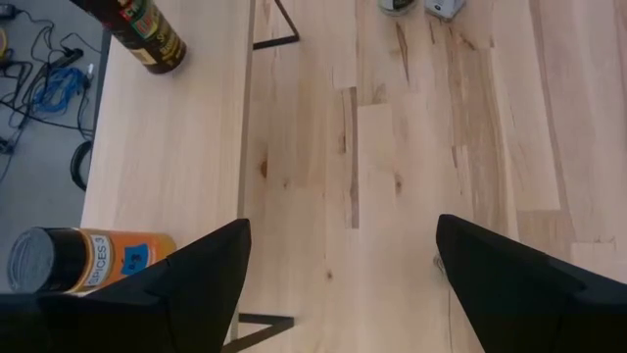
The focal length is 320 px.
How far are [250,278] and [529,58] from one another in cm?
45.6

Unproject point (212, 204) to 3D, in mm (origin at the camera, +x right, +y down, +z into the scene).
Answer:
(-100, 24, 303)

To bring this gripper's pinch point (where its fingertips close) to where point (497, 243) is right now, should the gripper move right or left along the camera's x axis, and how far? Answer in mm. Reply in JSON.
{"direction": "right", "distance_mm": 38}

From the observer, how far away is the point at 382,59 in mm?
444

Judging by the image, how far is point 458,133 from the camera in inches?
15.48

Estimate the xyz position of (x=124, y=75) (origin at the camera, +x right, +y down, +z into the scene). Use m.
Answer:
(-0.228, -0.125, 0.375)

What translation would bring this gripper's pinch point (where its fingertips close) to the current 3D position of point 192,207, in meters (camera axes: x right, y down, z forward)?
(-0.131, 0.008, 0.199)

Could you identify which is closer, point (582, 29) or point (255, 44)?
point (582, 29)

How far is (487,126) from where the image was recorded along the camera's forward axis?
1.262 feet

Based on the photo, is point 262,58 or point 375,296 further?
point 262,58

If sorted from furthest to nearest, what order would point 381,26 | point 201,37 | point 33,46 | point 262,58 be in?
point 33,46 → point 262,58 → point 381,26 → point 201,37

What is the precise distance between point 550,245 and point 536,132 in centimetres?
12.9

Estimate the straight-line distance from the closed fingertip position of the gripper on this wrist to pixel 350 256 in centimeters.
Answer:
30.2

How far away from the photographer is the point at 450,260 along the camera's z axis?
9.8cm

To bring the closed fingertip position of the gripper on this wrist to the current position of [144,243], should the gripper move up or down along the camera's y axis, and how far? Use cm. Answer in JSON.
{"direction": "down", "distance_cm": 3.6}

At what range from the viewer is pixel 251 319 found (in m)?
0.420

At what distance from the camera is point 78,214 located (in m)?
1.507

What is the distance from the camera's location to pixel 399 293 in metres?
0.374

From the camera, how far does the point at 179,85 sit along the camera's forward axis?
34.6cm

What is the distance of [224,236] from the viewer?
8.8 cm

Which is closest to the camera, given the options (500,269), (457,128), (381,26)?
(500,269)

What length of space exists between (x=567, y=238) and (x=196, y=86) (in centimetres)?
43.1

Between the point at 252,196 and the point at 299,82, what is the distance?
18.3cm

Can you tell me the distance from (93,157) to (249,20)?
23.7cm

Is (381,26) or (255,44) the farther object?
(255,44)

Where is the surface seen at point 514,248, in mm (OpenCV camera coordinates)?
(51, 18, 81)

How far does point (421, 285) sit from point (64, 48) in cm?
231.7
